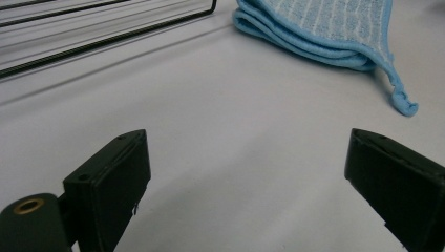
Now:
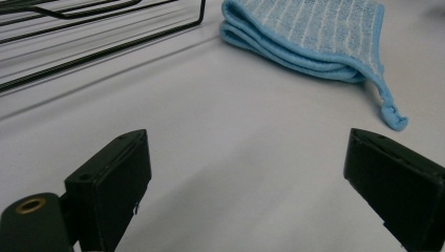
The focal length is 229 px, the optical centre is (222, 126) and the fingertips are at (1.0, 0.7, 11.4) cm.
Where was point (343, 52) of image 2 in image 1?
[354, 39]
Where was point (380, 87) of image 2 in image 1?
[390, 74]
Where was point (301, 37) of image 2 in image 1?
[313, 25]
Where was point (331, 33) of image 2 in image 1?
[341, 22]
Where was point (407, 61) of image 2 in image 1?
[415, 52]
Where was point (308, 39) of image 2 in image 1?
[319, 27]
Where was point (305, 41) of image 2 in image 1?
[317, 29]
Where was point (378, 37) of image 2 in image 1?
[386, 27]
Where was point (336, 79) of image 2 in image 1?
[347, 66]
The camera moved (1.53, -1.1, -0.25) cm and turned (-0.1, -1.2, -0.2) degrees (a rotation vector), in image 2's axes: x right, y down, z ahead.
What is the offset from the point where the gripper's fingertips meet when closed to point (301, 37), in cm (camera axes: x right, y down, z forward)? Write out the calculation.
In image 1: (313, 25)
Lens distortion: small
Corrected for the turn = (313, 25) rotated by (0.1, 1.2, 0.2) degrees = (319, 24)
Parallax in x = 319 - 301 = 18 px
Pixels from centre = 319 - 222 = 97 px
Depth = (focal length * move right - pixels from centre * move ahead) / parallax = (229 * 1.53 - 97 * (-0.25)) / 18 = (350.37 - (-24.25)) / 18 = 374.62 / 18 = 20.8 cm
Right of the camera = (x - centre x) * depth / focal length = (301 - 222) * 20.8 / 229 = 7.2 cm
Down from the camera = (y - centre y) * depth / focal length = (37 - 126) * 20.8 / 229 = -8.1 cm
Offset = (right, down, depth) - fingertips = (7.2, -8.1, 20.8) - (1.0, 0.7, 11.4) = (6.2, -8.8, 9.4) cm
Between the fingers? no
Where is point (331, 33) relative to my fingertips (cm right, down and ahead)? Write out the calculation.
In image 1: (341, 22)
Lens distortion: small
Corrected for the turn = (341, 22) rotated by (0.1, 1.2, 0.2) degrees = (348, 21)
Parallax in x = 348 - 331 = 17 px
Pixels from centre = 348 - 222 = 126 px
Depth = (focal length * move right - pixels from centre * move ahead) / parallax = (229 * 1.53 - 126 * (-0.25)) / 17 = (350.37 - (-31.5)) / 17 = 381.87 / 17 = 22.5 cm
Right of the camera ≈ 10.8 cm
Down from the camera ≈ -9.3 cm
Offset = (right, down, depth) - fingertips = (10.8, -9.3, 22.5) - (1.0, 0.7, 11.4) = (9.8, -10.0, 11.1) cm
Between the fingers? no
